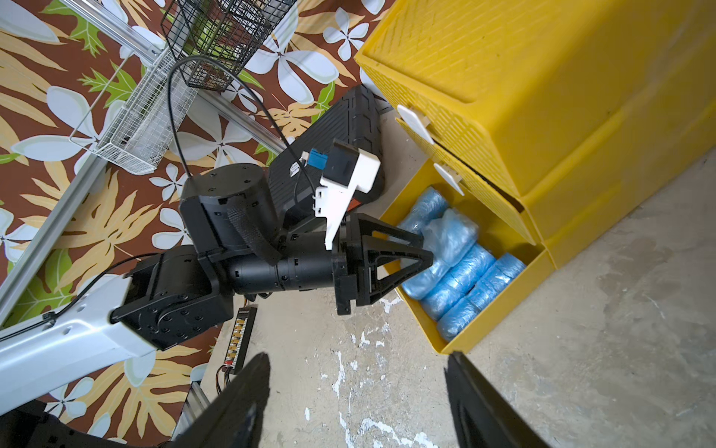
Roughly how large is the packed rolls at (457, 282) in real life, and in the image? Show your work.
Real size ≈ 9.3 cm
Edges: (427, 313), (488, 251)
Apparent size = √((488 - 427)² + (313 - 251)²) = 87 px
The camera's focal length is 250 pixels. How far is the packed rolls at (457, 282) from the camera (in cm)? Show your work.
Distance = focal length × real size / apparent size = 250 × 9.3 / 87 = 26.7 cm
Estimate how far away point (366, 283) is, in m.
0.241
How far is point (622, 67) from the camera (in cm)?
12.1
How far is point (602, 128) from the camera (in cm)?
14.5
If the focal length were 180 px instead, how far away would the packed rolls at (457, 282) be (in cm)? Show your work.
Distance = focal length × real size / apparent size = 180 × 9.3 / 87 = 19.2 cm
